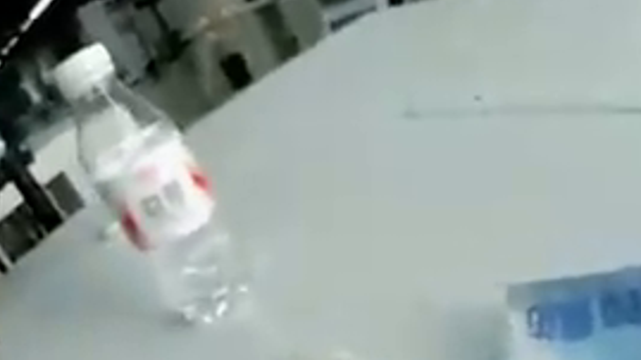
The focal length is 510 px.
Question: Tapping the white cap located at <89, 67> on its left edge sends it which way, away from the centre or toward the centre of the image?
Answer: toward the centre

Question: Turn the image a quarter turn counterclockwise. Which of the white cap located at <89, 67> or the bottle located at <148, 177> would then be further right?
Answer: the bottle

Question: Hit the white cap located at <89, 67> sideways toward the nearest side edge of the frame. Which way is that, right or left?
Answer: left

